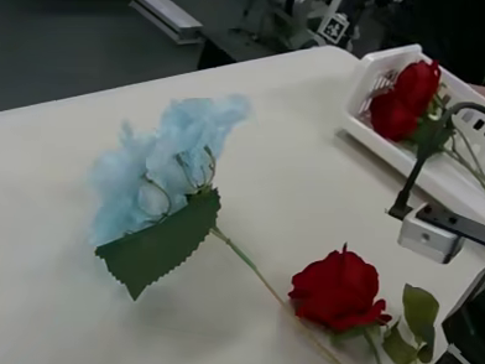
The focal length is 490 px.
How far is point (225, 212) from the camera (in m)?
0.515
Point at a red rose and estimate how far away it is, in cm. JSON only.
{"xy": [338, 287], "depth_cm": 41.3}
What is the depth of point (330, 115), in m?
0.805
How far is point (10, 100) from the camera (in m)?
1.676
